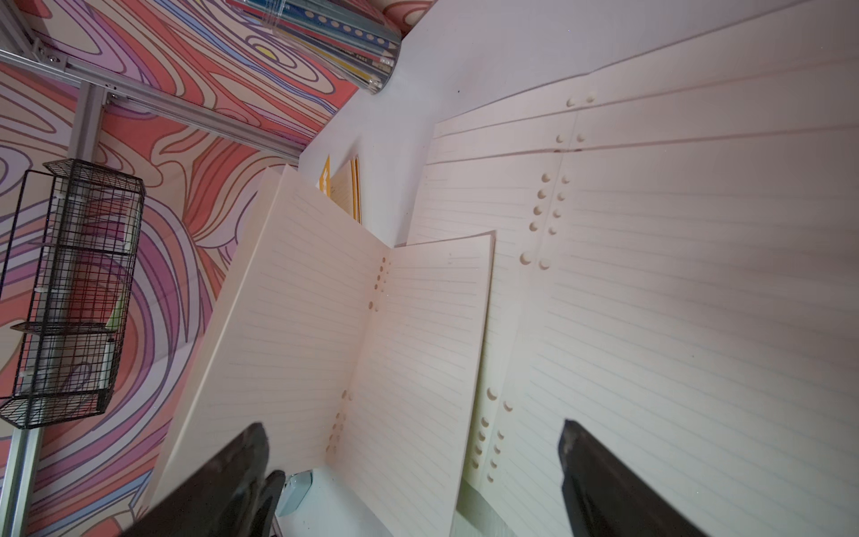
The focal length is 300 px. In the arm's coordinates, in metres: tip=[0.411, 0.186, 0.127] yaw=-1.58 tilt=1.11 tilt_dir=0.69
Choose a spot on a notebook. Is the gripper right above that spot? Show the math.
Notebook: at (341, 349)
Where the gripper would land: (583, 410)
Error right in the image ≈ -0.207 m
Error up in the image ≈ 0.034 m
Image right, in the arm's axes = (cos(yaw), sin(yaw)) = (cos(-1.58), sin(-1.58)) = (-0.009, -1.000)
Image up, in the arm's axes = (-sin(yaw), cos(yaw)) = (1.000, -0.009)
Move = error right × image right + error up × image up = -0.207 × (-0.009, -1.000) + 0.034 × (1.000, -0.009) = (0.036, 0.207) m
Target = tip + move = (0.411, 0.186) + (0.036, 0.207) = (0.447, 0.393) m
Length of the move = √(0.036² + 0.207²) = 0.210 m
Lined up (within 0.02 m)? 0.210 ≥ 0.02, so no
